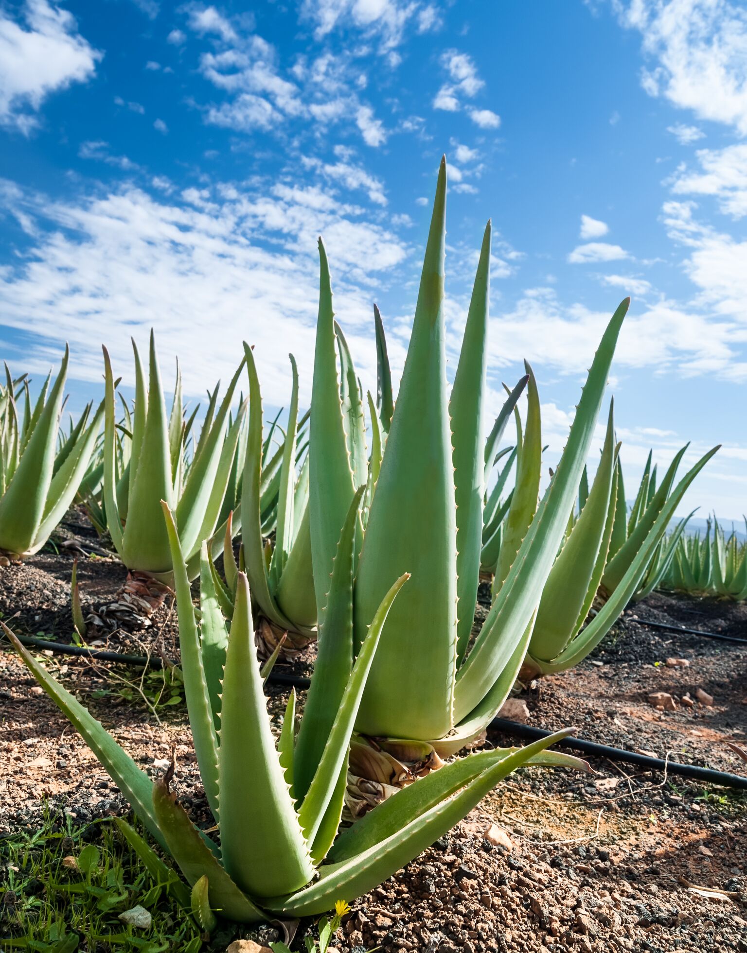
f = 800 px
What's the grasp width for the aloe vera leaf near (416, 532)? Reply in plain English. 8.5 cm
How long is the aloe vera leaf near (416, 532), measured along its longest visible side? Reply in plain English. My estimate is 57.0 cm.
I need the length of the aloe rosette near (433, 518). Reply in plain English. 61.0 cm.
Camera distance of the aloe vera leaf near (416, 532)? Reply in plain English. The depth is 78.4 cm.
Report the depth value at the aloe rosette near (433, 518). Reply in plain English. Maybe 78.5 cm.
